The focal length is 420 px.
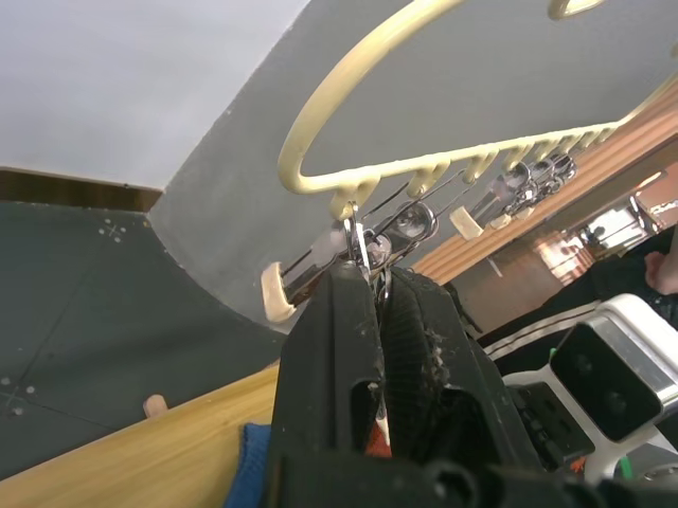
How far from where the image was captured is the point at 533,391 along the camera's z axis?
0.567 ft

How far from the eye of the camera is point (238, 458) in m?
0.30

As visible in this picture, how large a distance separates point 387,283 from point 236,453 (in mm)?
265

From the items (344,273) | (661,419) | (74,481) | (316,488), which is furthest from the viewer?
(74,481)

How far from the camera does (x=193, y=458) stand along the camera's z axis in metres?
0.28

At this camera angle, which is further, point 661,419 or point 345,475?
point 661,419

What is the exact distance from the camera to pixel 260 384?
35.4 cm

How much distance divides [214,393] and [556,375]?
0.25 m

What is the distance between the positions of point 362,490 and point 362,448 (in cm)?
1.5

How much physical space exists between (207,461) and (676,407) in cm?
26.7

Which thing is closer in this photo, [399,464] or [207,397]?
[399,464]

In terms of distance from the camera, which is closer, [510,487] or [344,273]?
[510,487]

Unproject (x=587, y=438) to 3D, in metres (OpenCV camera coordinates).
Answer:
(0.095, 0.070, 0.157)

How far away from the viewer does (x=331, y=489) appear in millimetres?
48

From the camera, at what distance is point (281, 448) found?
61mm

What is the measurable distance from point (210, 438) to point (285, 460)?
0.930ft

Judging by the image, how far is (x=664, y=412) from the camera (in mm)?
135

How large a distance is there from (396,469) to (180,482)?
27.0 cm

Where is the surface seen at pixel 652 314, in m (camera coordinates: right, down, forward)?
(0.114, 0.022, 0.149)

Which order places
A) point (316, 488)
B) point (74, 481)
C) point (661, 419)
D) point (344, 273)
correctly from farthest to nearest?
point (74, 481) > point (661, 419) > point (344, 273) > point (316, 488)

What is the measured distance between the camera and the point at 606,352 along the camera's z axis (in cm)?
14.8

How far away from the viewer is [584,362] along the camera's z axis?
0.513ft

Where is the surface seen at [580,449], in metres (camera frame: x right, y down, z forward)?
(0.092, 0.073, 0.156)
